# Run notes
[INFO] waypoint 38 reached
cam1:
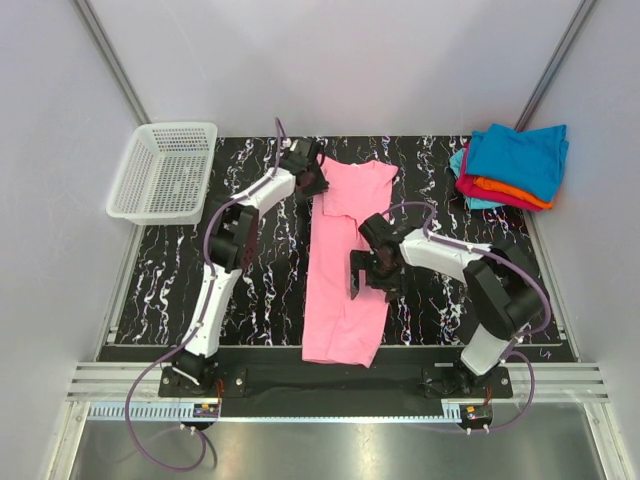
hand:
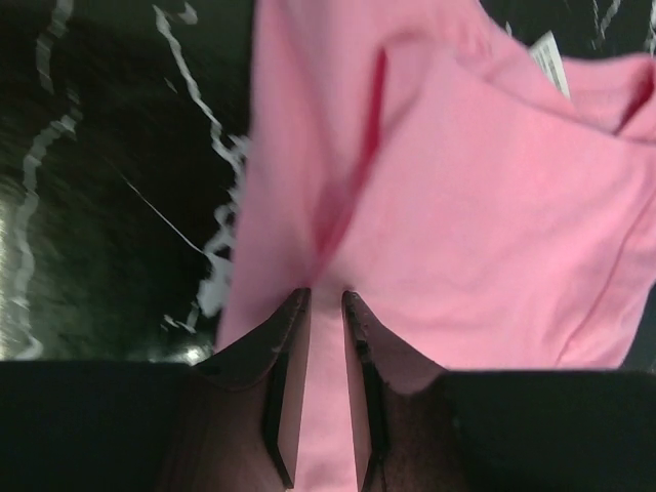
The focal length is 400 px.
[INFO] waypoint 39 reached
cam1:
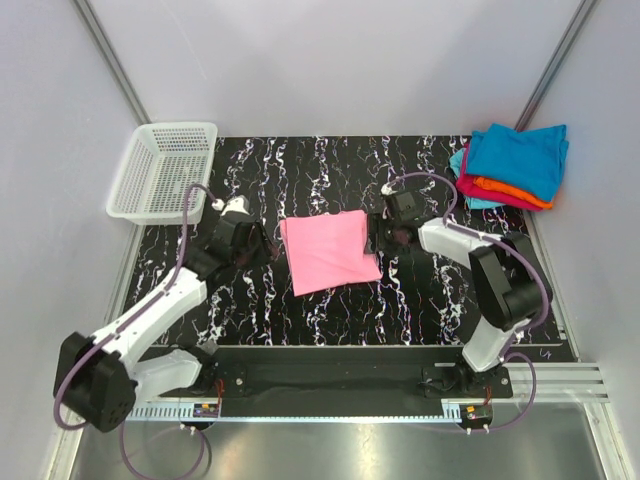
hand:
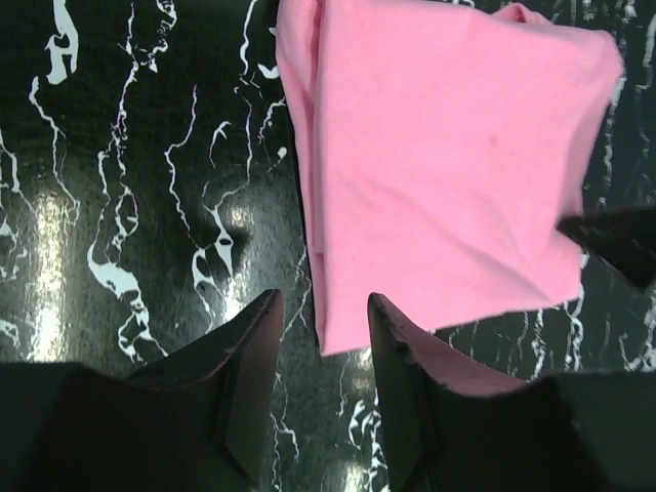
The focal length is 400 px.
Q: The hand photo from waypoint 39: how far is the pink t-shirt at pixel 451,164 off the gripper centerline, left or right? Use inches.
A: Right 3.3 in.
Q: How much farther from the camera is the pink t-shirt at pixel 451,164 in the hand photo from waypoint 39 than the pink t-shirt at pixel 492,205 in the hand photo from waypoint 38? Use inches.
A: 3.6 in.
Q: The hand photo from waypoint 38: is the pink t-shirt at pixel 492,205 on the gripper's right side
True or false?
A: True.
